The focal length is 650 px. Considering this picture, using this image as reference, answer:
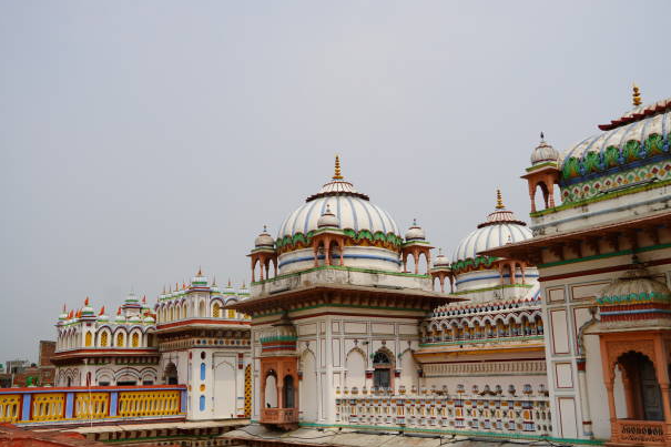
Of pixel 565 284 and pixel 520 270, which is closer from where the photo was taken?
pixel 565 284

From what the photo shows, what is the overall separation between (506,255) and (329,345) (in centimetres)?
544

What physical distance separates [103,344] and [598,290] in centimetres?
1948

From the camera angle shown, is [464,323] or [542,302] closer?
[542,302]

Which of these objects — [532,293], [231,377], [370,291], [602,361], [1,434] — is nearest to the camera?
[1,434]

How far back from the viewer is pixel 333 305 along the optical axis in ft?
51.8

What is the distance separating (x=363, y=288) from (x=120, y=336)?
43.0ft

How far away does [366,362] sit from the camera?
638 inches

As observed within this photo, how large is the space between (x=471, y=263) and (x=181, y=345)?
1095cm

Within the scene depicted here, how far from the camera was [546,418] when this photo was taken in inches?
433

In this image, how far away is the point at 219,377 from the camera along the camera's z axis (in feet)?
76.1

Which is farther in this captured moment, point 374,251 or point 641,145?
point 374,251

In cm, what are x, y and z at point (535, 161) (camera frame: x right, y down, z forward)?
(363, -113, 1176)

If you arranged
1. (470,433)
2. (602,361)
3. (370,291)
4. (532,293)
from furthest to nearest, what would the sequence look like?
1. (532,293)
2. (370,291)
3. (470,433)
4. (602,361)

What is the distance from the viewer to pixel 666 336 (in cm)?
927

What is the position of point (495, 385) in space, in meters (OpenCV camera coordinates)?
(3.81, 3.86, 15.42)

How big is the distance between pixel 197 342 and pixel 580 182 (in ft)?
51.1

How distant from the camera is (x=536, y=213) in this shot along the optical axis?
457 inches

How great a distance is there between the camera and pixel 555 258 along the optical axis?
11293 millimetres

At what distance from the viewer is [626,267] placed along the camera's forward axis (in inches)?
406

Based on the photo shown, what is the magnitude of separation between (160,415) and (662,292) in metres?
16.6

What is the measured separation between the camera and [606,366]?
9682 mm

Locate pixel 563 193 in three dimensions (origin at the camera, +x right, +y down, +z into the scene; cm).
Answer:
(414, -54, 1172)
